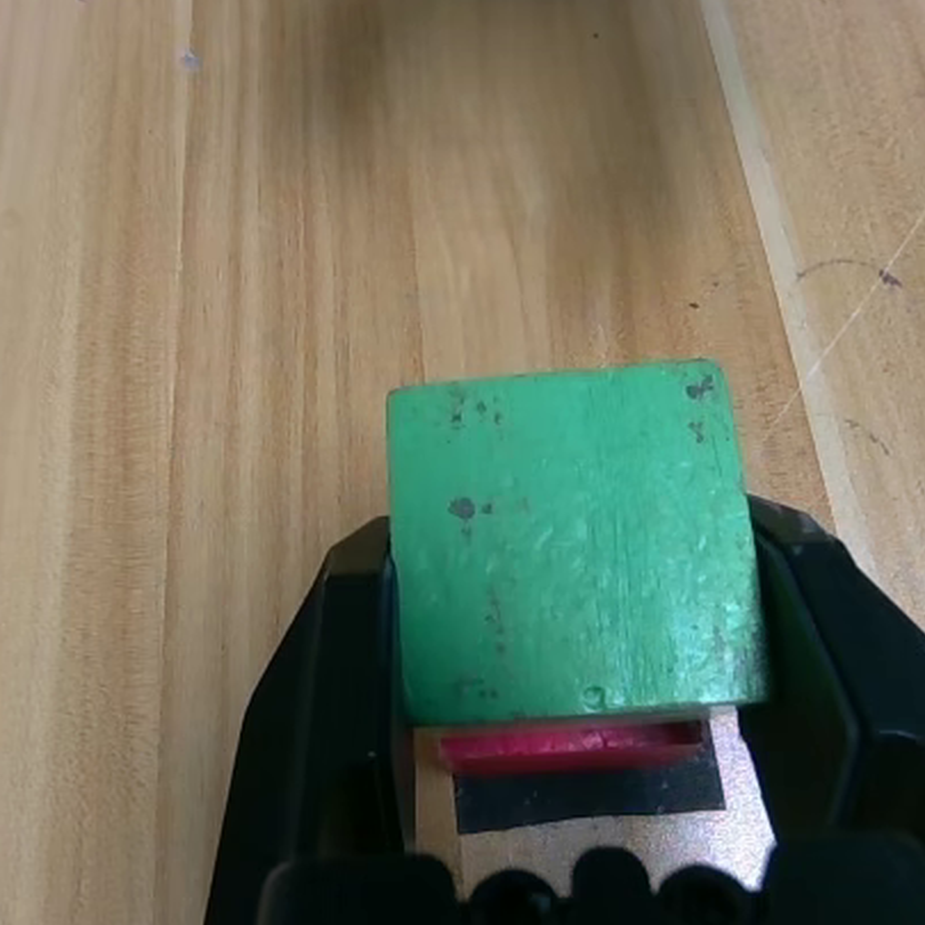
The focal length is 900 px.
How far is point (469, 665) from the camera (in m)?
0.099
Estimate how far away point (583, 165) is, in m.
0.225
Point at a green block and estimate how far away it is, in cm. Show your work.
Position in the image: (574, 551)
Edges: (395, 560), (750, 531)
Span in the image = √((750 − 395)² + (560 − 531)²) = 356 px
Actual span ≈ 4.0 cm
Depth = focal length × actual span / span in the image = 900 × 4.0 / 356 = 10.1 cm
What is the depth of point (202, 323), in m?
0.218
